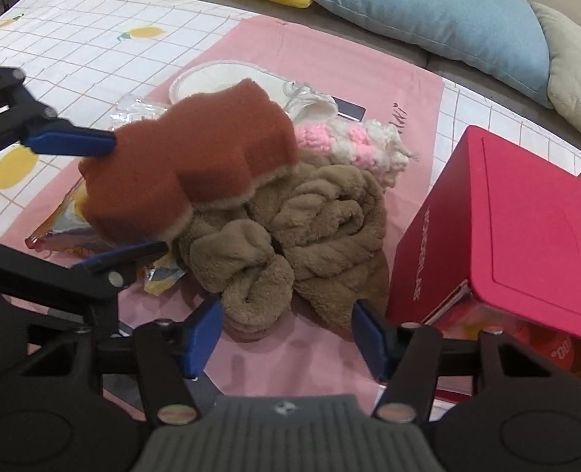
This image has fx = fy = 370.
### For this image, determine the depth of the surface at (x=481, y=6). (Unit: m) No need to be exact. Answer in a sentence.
The estimated depth of the surface at (x=481, y=6) from the camera is 0.46 metres.

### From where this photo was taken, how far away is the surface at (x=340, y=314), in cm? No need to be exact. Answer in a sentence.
From where the picture was taken, the surface at (x=340, y=314) is about 21 centimetres away.

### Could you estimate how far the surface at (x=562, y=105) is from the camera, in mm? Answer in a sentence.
The distance between the lens and the surface at (x=562, y=105) is 433 millimetres.

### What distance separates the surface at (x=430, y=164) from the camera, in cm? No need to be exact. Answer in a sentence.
The distance from the camera to the surface at (x=430, y=164) is 34 centimetres.

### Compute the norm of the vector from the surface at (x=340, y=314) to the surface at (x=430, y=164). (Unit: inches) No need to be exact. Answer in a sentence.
The estimated distance from the surface at (x=430, y=164) to the surface at (x=340, y=314) is 8 inches.

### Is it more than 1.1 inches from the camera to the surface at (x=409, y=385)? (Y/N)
Y

